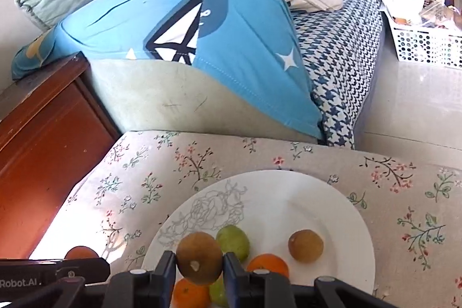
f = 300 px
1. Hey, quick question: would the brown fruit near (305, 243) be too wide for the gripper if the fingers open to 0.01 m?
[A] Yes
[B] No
A
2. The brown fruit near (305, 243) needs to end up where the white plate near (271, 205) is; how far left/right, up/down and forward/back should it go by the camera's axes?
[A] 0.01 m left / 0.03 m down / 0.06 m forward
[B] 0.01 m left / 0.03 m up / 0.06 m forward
B
